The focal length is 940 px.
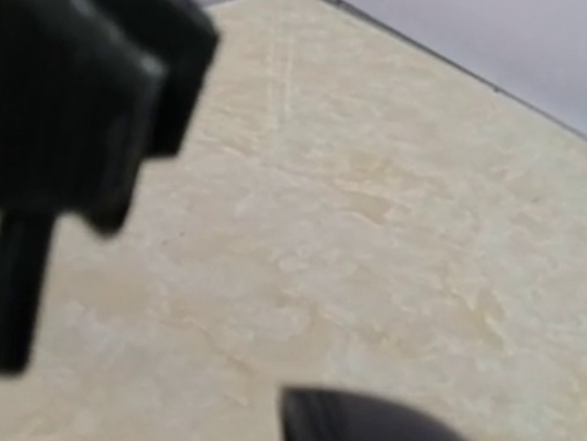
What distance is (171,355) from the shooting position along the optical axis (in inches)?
18.57

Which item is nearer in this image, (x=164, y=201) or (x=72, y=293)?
(x=72, y=293)

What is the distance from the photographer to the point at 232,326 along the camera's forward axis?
1.620 ft

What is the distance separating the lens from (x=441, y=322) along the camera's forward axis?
1.658 feet

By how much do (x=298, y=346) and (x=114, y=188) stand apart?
15.95 inches

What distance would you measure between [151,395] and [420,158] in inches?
11.10

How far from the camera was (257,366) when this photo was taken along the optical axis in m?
0.47

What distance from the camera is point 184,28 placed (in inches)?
3.70

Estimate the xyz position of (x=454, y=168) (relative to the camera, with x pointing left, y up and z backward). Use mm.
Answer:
(-109, 35, -636)

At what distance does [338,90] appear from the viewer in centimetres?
72.4

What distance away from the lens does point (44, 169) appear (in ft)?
0.27

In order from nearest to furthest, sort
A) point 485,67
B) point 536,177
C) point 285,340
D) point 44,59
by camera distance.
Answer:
point 44,59, point 285,340, point 536,177, point 485,67

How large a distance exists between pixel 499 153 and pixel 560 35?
13.1 cm

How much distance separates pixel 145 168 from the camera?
2.034ft

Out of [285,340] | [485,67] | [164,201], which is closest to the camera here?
[285,340]

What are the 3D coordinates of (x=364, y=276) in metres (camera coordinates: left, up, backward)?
(-0.040, -0.032, -0.535)

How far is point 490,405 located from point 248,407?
119mm

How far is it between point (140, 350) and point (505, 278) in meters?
0.21

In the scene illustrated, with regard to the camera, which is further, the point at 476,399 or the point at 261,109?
the point at 261,109

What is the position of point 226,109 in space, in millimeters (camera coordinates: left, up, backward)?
(49, 82, -692)

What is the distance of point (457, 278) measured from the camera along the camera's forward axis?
0.54 metres

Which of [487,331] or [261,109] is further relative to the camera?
[261,109]
